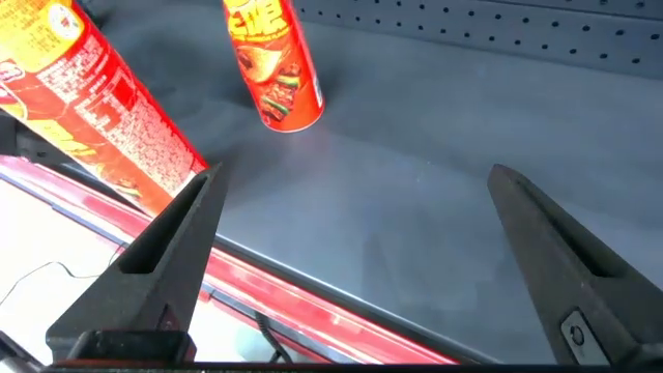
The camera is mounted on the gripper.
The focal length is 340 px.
The camera's distance to the spot at pixel (x=89, y=251) is greater than its distance to the spot at pixel (x=269, y=299) by 109.5 cm.
From the viewpoint of this photo, the spot at pixel (x=411, y=190) is 26.6 cm away.
The direct distance between the spot at pixel (x=19, y=29) and the spot at pixel (x=513, y=89) works out to 34.3 cm.
The spot at pixel (x=19, y=29) appears at a camera distance of 13.6 cm.
Seen from the camera, of the spot at pixel (x=327, y=225) and the spot at pixel (x=78, y=189) the further one is the spot at pixel (x=78, y=189).
Seen from the camera, the spot at pixel (x=513, y=89) lies at a depth of 31.2 cm.
